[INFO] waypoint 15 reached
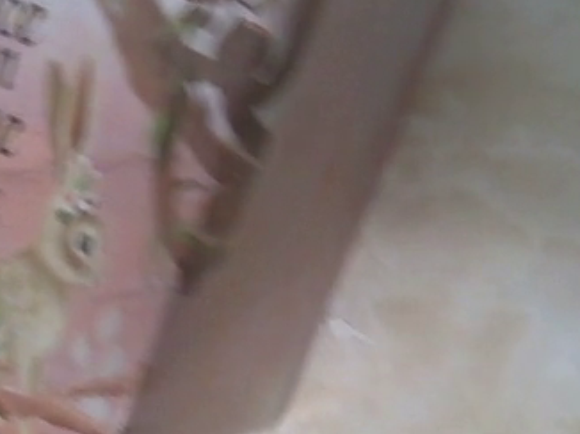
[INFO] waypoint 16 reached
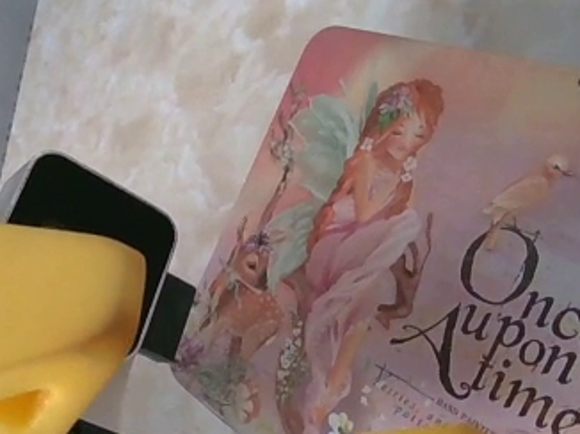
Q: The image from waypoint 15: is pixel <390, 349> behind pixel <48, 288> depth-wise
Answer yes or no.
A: Yes
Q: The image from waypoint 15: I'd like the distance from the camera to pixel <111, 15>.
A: Approximately 16.4 cm
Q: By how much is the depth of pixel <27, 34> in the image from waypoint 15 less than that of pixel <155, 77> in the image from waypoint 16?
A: 38.3 cm
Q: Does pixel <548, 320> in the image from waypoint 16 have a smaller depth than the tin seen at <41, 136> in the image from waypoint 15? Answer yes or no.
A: No
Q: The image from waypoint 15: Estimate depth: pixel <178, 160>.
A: Approximately 15.0 cm
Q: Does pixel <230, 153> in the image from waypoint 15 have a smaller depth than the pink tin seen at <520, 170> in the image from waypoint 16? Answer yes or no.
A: Yes
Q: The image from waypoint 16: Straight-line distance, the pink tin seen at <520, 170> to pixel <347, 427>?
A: Approximately 11.2 cm
